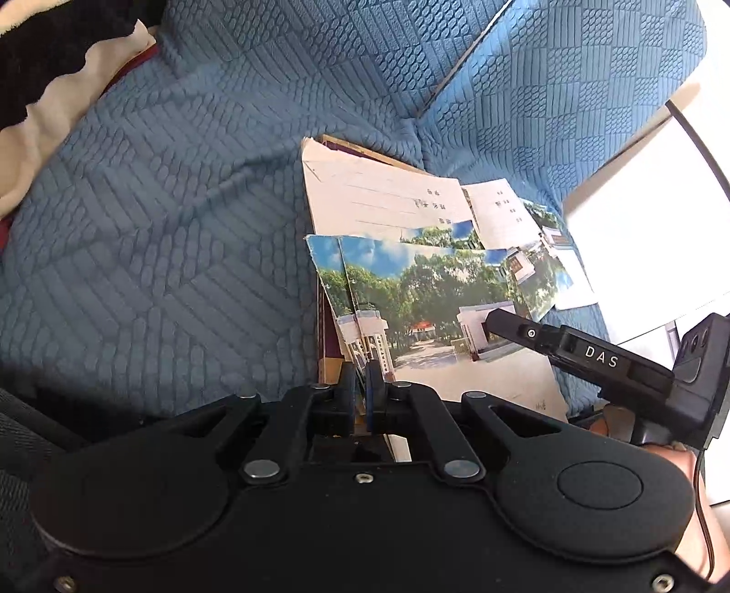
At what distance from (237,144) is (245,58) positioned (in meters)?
0.156

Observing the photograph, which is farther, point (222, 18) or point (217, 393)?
point (222, 18)

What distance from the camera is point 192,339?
0.589 ft

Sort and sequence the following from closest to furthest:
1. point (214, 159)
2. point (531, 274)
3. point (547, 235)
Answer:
point (214, 159) < point (531, 274) < point (547, 235)

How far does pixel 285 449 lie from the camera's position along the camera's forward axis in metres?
0.065

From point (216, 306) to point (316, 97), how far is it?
281mm

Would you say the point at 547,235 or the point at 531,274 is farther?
the point at 547,235

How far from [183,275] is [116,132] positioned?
0.493 feet

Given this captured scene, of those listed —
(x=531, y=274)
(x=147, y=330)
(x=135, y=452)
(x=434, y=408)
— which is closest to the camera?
(x=135, y=452)

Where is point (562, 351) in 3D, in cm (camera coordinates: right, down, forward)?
(13.1, 4.3, 19.4)

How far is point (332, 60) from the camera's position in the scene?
1.131ft

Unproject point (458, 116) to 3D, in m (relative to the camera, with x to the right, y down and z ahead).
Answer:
(0.127, -0.228, 0.402)

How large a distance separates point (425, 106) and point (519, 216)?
0.687ft

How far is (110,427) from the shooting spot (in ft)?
0.429

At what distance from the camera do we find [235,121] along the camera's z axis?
0.272 metres

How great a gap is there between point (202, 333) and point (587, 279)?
594 mm

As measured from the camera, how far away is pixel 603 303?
0.578 metres

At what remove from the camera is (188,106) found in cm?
25.0

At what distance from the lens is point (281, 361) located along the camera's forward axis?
0.202m

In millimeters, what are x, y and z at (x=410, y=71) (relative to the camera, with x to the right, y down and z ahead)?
(59, -271, 364)

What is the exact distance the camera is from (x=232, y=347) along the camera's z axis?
190 millimetres

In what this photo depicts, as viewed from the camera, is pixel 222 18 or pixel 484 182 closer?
pixel 222 18

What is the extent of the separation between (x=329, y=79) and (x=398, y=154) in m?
0.136
